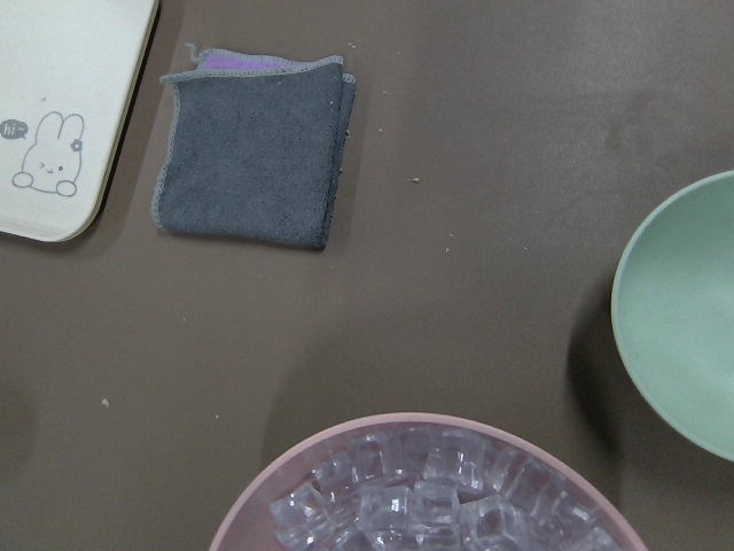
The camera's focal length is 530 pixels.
### Is the point at (x=291, y=29) more remote from the camera than the point at (x=384, y=487)?
Yes

### Checking: how far is the point at (x=619, y=94) from my camera right now? In meters, please.
0.319 meters

### Which is nearer to us in this shot, the point at (x=436, y=470) or the point at (x=219, y=176)?
The point at (x=436, y=470)

### Depth estimate for the point at (x=393, y=262), please. In meters, please.
0.334 meters

### Guess how far the point at (x=227, y=264) is from the lens. In meters, please.
0.358 meters

